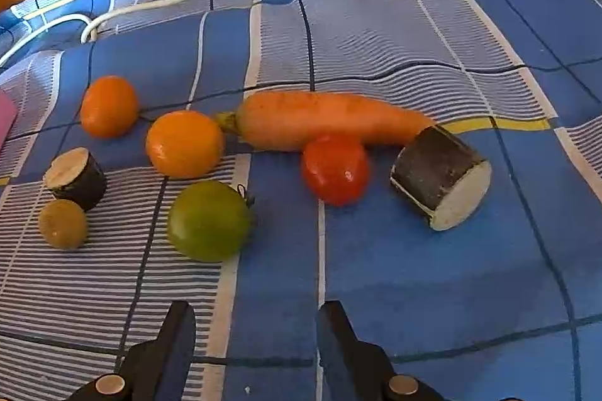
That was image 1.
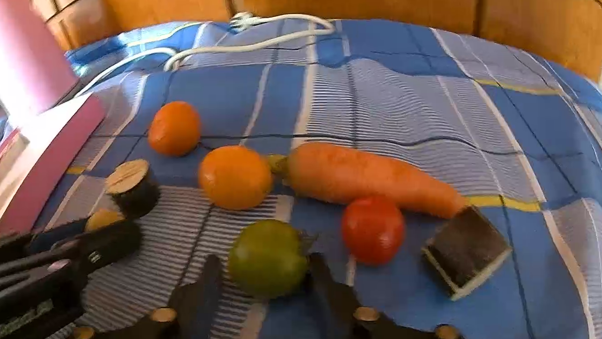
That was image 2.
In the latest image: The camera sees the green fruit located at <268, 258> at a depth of 10.3 cm.
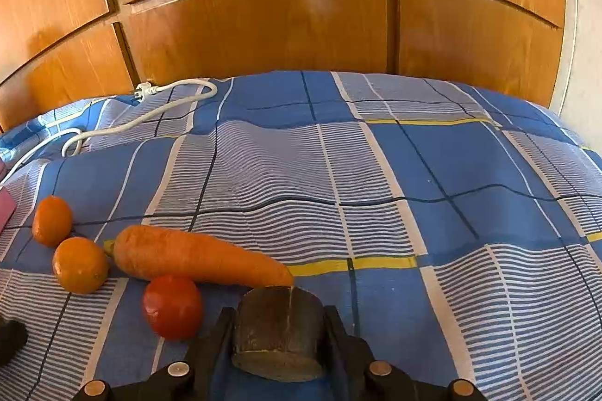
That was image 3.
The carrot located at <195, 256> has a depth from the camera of 12.6 cm.
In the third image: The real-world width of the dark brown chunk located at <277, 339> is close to 3.2 cm.
